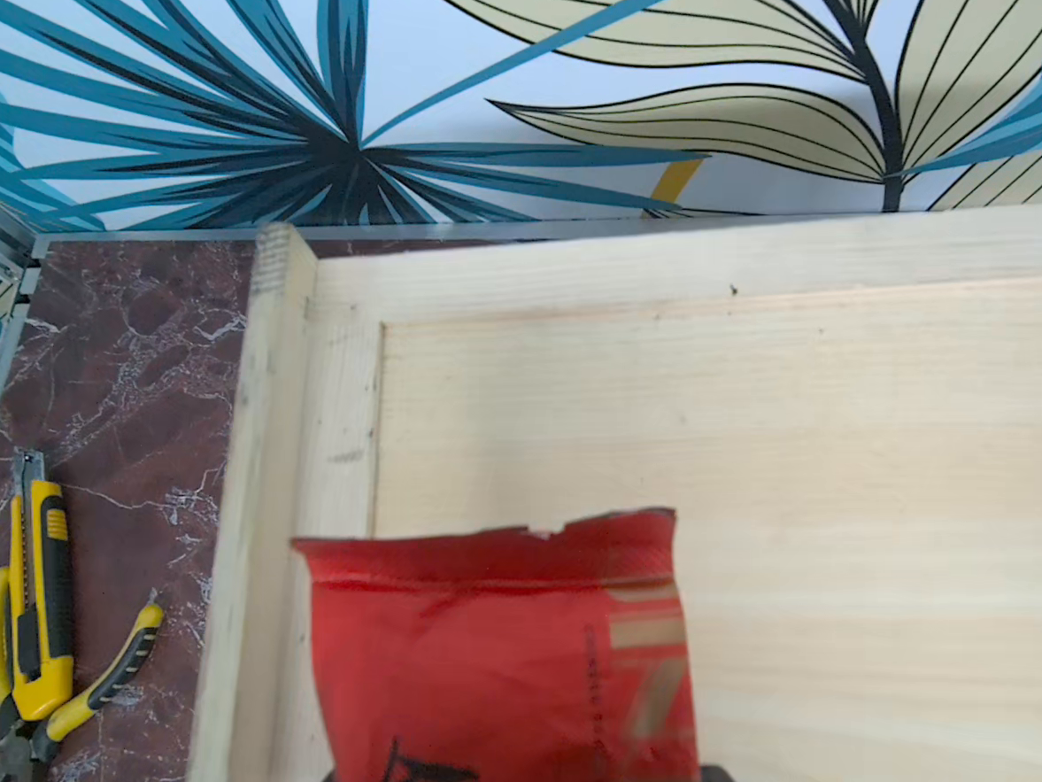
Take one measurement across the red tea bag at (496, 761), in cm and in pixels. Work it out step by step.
Actual span ≈ 4.9 cm
Edges: (336, 777), (694, 743)
Apparent span = √((694 − 336)² + (777 − 743)²) = 360 px
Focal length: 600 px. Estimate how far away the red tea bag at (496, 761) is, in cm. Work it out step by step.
Distance = focal length × actual span ÷ apparent span = 600 × 4.9 ÷ 360 = 8.2 cm
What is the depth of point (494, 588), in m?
0.086
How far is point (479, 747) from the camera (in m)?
0.081
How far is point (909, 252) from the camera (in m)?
0.145
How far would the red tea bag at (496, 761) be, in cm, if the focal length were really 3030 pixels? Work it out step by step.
Distance = focal length × actual span ÷ apparent span = 3030 × 4.9 ÷ 360 = 41.2 cm
